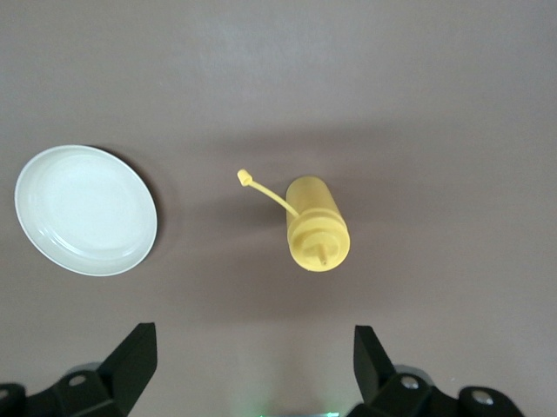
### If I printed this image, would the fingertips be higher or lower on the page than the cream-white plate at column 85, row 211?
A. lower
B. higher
A

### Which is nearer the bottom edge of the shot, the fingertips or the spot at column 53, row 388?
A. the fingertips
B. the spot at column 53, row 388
B

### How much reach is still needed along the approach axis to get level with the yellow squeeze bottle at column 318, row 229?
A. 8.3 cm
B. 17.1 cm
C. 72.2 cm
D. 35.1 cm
B

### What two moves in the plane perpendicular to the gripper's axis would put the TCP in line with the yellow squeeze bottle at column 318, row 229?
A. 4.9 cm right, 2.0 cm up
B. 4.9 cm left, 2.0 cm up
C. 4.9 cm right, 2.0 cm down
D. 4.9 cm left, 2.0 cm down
A

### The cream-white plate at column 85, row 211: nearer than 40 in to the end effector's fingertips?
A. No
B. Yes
B

